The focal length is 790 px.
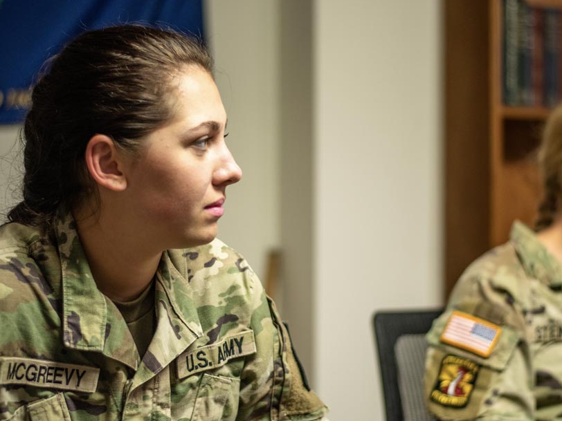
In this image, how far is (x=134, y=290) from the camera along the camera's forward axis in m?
1.28

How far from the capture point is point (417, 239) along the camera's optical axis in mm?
2642

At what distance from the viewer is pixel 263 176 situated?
2795 millimetres

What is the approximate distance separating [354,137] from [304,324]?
2.10 ft

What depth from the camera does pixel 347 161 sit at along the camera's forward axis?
2.55 meters

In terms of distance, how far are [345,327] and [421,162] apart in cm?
61

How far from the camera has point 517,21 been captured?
242 cm

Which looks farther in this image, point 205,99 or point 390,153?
point 390,153

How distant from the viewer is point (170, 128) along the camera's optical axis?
3.78 ft

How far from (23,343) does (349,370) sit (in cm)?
158

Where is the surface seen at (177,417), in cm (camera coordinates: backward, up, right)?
(-125, -33, -16)

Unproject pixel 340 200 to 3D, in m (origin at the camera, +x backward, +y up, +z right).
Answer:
(-2.55, 0.03, 0.19)

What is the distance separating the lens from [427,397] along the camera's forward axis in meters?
1.61

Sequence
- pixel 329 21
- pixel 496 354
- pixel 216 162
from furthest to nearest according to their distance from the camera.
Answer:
pixel 329 21 > pixel 496 354 > pixel 216 162

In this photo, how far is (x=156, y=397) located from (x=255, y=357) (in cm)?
18

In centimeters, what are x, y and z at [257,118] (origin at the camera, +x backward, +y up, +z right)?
(-278, 32, -8)

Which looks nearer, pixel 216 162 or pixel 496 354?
pixel 216 162

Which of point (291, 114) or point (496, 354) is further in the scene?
point (291, 114)

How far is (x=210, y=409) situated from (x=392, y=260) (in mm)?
1422

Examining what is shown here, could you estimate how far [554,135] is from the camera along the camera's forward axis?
1.87m

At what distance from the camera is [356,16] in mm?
2542

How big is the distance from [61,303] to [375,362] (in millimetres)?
1613

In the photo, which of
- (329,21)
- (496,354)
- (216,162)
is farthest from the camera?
(329,21)
